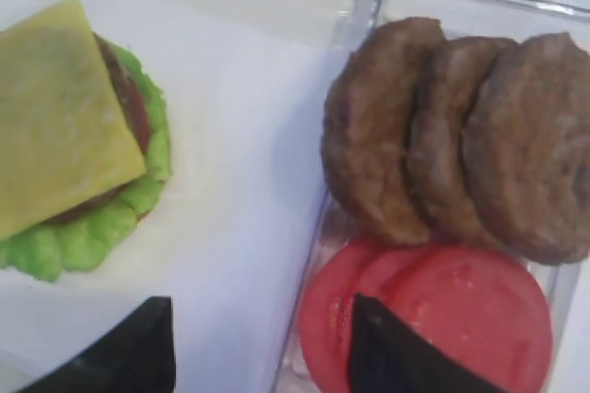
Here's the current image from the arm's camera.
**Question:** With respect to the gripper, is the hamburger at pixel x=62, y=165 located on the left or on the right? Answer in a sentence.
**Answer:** I'd say left.

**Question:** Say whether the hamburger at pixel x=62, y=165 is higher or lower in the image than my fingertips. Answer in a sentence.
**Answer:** The hamburger at pixel x=62, y=165 is higher in the image.

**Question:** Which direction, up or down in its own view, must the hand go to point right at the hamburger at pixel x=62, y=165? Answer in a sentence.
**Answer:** The gripper should go up.

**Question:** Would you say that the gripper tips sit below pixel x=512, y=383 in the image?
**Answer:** No.

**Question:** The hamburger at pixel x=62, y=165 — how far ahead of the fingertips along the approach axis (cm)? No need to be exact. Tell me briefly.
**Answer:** Around 10 centimeters to go.

